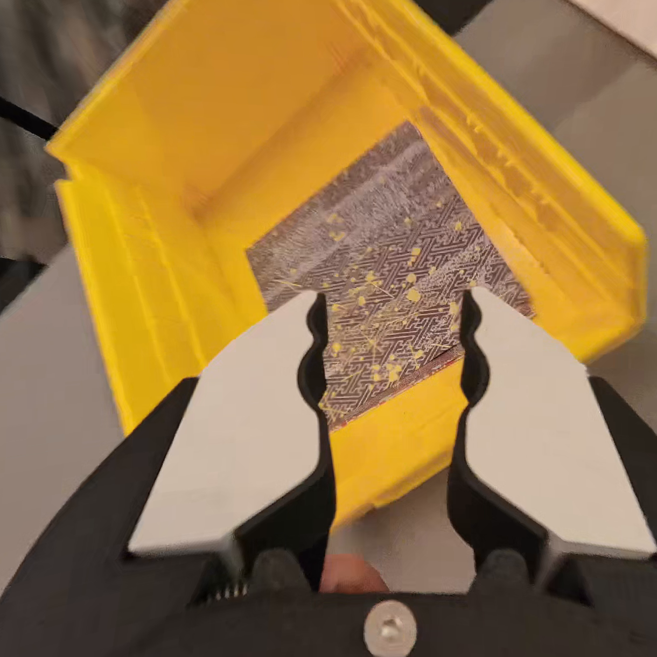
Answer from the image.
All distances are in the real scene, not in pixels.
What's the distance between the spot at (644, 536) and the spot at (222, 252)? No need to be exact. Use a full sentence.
The straight-line distance between the spot at (644, 536) and the spot at (222, 252) is 34 cm.
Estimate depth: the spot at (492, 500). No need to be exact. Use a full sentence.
In this image, the depth of the spot at (492, 500) is roughly 6 cm.
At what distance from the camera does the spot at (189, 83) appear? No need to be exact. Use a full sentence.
Judging by eye, the spot at (189, 83) is 31 cm from the camera.
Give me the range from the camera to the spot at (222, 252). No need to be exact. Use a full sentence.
The distance from the camera to the spot at (222, 252) is 36 cm.
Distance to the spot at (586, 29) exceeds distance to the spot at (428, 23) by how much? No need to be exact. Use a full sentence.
From the viewpoint, the spot at (586, 29) is farther than the spot at (428, 23) by approximately 6 cm.
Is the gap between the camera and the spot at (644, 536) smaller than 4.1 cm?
Nope
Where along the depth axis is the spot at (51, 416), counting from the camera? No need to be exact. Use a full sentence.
Measured from the camera, the spot at (51, 416) is 45 cm away.
